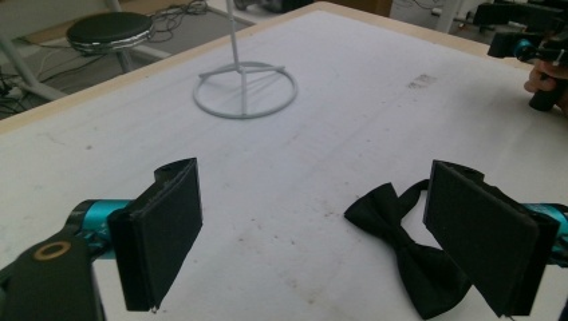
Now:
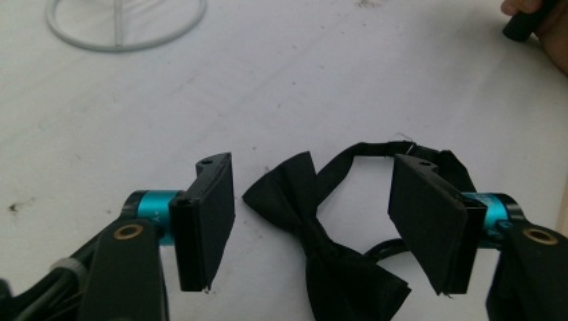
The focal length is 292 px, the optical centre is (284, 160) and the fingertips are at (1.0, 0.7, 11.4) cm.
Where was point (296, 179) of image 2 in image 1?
[383, 201]
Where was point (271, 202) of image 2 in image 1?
[366, 216]
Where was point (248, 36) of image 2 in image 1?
[330, 109]
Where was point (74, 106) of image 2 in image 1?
[220, 152]
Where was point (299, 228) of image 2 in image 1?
[389, 232]
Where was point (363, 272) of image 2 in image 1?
[443, 261]
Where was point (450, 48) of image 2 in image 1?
[486, 116]
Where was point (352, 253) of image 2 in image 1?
[432, 249]
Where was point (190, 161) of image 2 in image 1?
[303, 190]
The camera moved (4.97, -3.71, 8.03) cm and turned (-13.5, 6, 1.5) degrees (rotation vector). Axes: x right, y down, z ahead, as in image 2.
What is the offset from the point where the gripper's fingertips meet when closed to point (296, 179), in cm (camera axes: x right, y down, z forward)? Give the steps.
In image 1: (383, 201)
Lens distortion: small
With the camera's turn undone = (383, 201) rotated by (13.5, -6, -1.5) degrees = (350, 129)
Disparity in x = 350 − 296 = 54 px
Pixels from centre = 350 − 284 = 66 px
Depth = (focal length × move right − pixels from centre × move ahead) / disparity = (292 × 4.97 − 66 × 8.03) / 54 = (1451.24 − 529.98) / 54 = 921.26 / 54 = 17.1 cm
Right of the camera = (x − centre x) × depth / focal length = (296 − 284) × 17.1 / 292 = 0.7 cm
Down from the camera = (y − centre y) × depth / focal length = (179 − 160) × 17.1 / 292 = 1.1 cm
From the fingertips = (right, down, depth) − fingertips = (0.7, 1.1, 17.1) − (1.0, 0.7, 11.4) = (-0.3, 0.4, 5.7) cm
Between the fingers? no
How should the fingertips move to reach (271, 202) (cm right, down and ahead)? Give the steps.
In image 1: (366, 216)
Lens distortion: small
With the camera's turn undone = (366, 216) rotated by (13.5, -6, -1.5) degrees = (333, 144)
Disparity in x = 333 − 271 = 62 px
Pixels from centre = 333 − 284 = 49 px
Depth = (focal length × move right − pixels from centre × move ahead) / disparity = (292 × 4.97 − 49 × 8.03) / 62 = (1451.24 − 393.47) / 62 = 1057.77 / 62 = 17.1 cm
Right of the camera = (x − centre x) × depth / focal length = (271 − 284) × 17.1 / 292 = -0.8 cm
Down from the camera = (y − centre y) × depth / focal length = (202 − 160) × 17.1 / 292 = 2.5 cm
From the fingertips = (right, down, depth) − fingertips = (-0.8, 2.5, 17.1) − (1.0, 0.7, 11.4) = (-1.8, 1.8, 5.7) cm
Between the fingers? no
